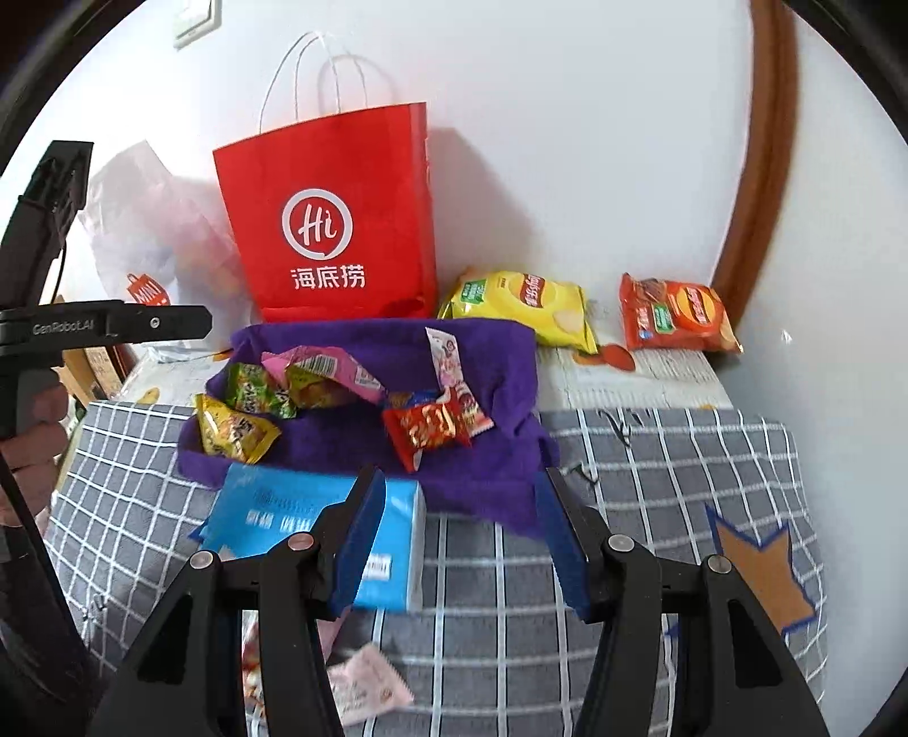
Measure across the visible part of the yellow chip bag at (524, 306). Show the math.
Actual span ≈ 16.9 cm
Endpoints: (452, 290), (588, 321)
Apparent span = √((588 - 452)² + (321 - 290)²) = 139 px
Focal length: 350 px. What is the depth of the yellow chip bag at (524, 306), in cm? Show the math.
Depth = focal length × actual span / apparent span = 350 × 16.9 / 139 = 42.6 cm
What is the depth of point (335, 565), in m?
0.068
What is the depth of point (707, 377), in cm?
38.0
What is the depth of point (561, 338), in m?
0.393
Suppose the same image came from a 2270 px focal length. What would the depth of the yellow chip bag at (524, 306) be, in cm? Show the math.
Depth = focal length × actual span / apparent span = 2270 × 16.9 / 139 = 276.0 cm
